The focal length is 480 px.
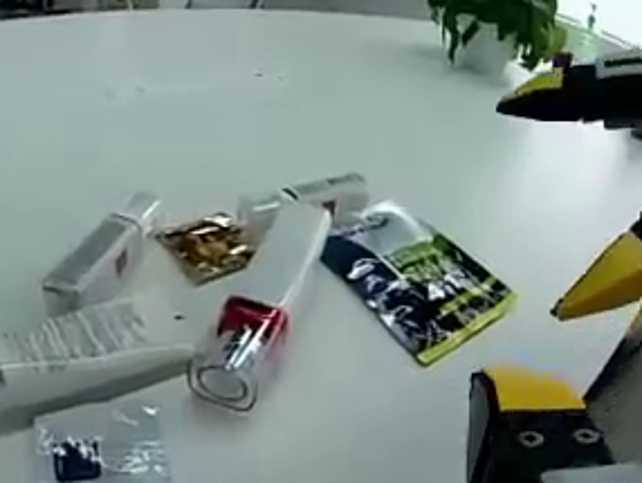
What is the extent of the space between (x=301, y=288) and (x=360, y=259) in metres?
0.093

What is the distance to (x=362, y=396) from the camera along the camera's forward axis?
10.79 inches

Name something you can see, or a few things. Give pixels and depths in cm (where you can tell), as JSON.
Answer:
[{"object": "short white tube", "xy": [102, 252], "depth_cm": 27.6}, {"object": "white table", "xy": [16, 122], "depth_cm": 44.7}, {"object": "small clear sachet", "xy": [99, 457]}, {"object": "long white tube", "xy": [43, 362], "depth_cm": 20.7}, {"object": "red band", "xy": [277, 315]}, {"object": "crumpled gold wrapper", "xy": [207, 239], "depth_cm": 35.7}]

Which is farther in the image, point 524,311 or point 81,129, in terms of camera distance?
point 81,129

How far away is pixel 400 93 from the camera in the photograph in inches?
30.64

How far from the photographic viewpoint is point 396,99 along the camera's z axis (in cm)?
74.0

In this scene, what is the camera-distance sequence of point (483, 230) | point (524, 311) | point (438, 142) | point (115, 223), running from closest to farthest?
1. point (115, 223)
2. point (524, 311)
3. point (483, 230)
4. point (438, 142)

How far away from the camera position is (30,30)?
774 mm

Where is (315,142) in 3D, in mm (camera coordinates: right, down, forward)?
(-5, -113, 542)

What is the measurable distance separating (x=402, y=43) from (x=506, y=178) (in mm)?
708

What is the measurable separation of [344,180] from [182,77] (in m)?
0.374

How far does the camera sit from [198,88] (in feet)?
2.044

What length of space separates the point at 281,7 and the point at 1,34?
309.6 centimetres

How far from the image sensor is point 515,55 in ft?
3.333

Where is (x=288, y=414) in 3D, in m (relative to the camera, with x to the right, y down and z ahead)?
(-0.013, 0.096, 0.253)

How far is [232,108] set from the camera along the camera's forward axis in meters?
0.583

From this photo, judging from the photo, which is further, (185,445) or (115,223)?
(115,223)

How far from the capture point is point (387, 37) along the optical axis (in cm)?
117.7
